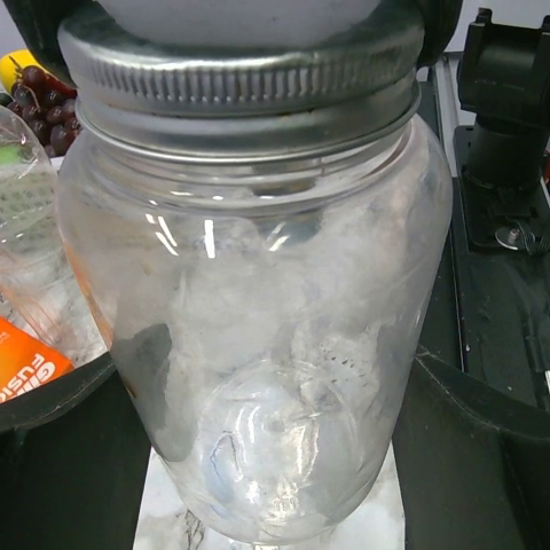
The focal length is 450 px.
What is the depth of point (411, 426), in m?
0.111
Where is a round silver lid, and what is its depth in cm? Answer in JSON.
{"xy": [185, 100], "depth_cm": 5.0}
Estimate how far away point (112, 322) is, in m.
0.073
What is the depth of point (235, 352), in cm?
7.0
